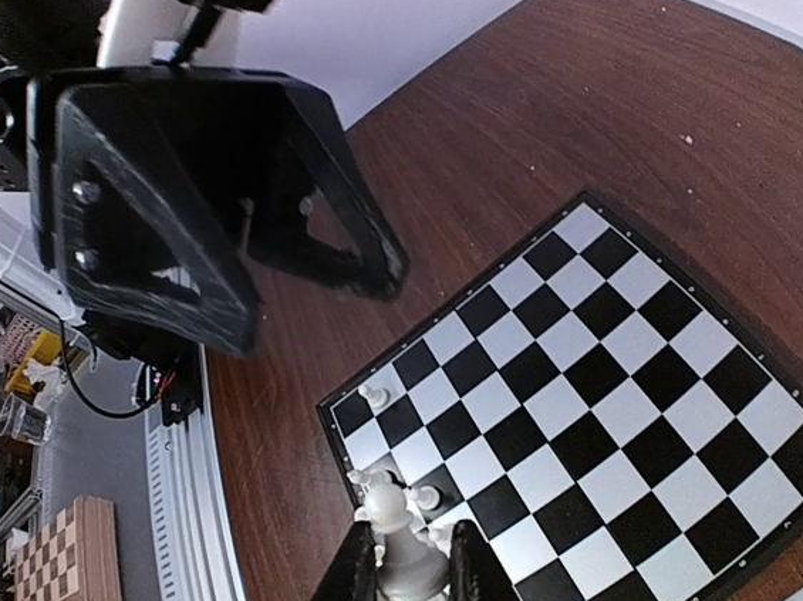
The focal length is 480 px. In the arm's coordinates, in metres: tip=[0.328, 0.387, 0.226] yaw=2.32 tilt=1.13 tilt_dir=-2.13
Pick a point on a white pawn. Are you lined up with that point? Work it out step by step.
White pawn: pixel (378, 398)
Spot straight below the gripper: (414, 542)
Gap right in the image ≈ -0.133 m
Gap up in the image ≈ 0.133 m
Image right, in the arm's axes = (cos(yaw), sin(yaw)) = (cos(2.32), sin(2.32)) = (-0.681, 0.732)
Image up, in the arm's axes = (-sin(yaw), cos(yaw)) = (-0.732, -0.681)
Move = gap right · image right + gap up · image up = -0.133 · (-0.681, 0.732) + 0.133 · (-0.732, -0.681) = (-0.007, -0.188) m
Target = tip + move = (0.328, 0.387) + (-0.007, -0.188) = (0.321, 0.199) m
Distance to move = √((-0.007)² + (-0.188)²) = 0.188 m
Lined up (within 0.02 m)? 0.188 ≥ 0.02, so no
